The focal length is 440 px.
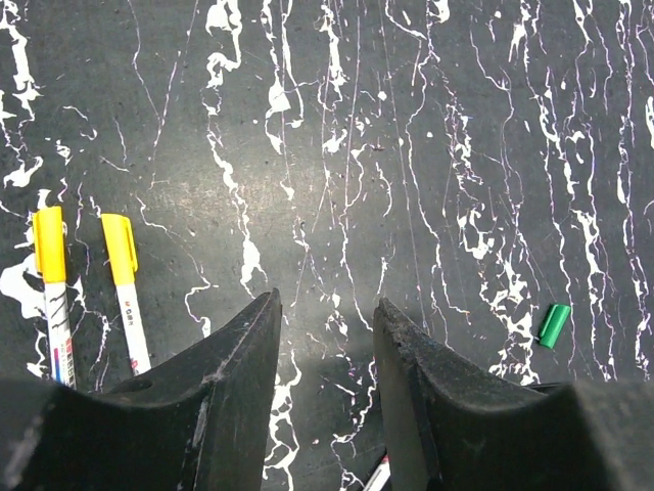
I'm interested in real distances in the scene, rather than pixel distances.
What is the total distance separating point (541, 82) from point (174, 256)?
0.34m

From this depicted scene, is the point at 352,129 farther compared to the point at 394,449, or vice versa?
the point at 352,129

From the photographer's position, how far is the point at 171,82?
271mm

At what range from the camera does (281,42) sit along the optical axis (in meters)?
0.30

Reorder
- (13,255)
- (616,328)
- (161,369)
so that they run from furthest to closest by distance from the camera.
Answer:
(616,328) → (13,255) → (161,369)

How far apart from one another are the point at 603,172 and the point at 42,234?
1.500ft

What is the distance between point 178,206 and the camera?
10.77 inches

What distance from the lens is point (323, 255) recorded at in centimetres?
31.0

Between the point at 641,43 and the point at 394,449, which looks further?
the point at 641,43

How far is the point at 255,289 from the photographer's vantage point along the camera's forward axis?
0.29m

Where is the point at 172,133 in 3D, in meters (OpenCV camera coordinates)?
(-0.095, -0.069, 0.272)

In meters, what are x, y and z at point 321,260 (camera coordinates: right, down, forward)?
(-0.004, 0.010, 0.310)

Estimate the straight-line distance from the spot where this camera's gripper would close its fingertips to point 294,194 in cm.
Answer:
16.3

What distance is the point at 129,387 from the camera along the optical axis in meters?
0.07

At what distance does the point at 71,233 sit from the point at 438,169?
0.844ft

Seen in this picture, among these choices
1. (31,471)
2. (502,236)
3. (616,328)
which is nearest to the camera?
(31,471)

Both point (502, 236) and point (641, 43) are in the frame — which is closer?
point (502, 236)

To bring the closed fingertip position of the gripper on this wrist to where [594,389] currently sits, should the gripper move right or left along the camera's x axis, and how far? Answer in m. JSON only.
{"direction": "right", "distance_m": 0.021}

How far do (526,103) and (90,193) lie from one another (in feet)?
1.13

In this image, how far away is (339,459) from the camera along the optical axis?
0.32 meters

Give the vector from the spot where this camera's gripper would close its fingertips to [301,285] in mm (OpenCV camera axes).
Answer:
(-16, 8, 156)

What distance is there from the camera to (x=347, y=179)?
1.037ft

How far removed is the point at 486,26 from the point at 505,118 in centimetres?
7.6

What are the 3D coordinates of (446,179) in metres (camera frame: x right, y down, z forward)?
(0.094, -0.052, 0.348)

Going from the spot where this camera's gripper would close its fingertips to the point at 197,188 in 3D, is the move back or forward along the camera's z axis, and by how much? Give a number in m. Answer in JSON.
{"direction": "forward", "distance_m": 0.129}

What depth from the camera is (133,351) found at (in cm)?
25.8

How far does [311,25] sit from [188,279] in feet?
0.62
